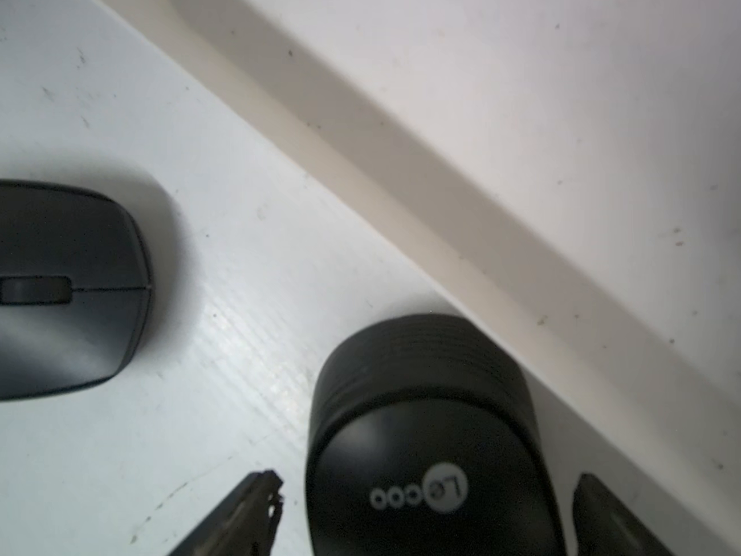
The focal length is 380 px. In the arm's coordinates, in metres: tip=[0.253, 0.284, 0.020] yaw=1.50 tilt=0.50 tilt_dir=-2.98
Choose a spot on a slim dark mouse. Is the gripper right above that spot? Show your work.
Slim dark mouse: at (7, 291)
Spot straight below the gripper: (413, 495)
Error right in the image ≈ -0.103 m
Error up in the image ≈ 0.046 m
Image right, in the arm's axes = (cos(yaw), sin(yaw)) = (cos(1.50), sin(1.50)) = (0.071, 0.997)
Image up, in the arm's axes = (-sin(yaw), cos(yaw)) = (-0.997, 0.071)
Move = error right * image right + error up * image up = -0.103 * (0.071, 0.997) + 0.046 * (-0.997, 0.071) = (-0.053, -0.099) m
New position = tip + move = (0.253, 0.284) + (-0.053, -0.099) = (0.200, 0.185) m
Distance to move = sqrt((-0.053)^2 + (-0.099)^2) = 0.112 m
Lined up (within 0.02 m)? 0.112 >= 0.02, so no
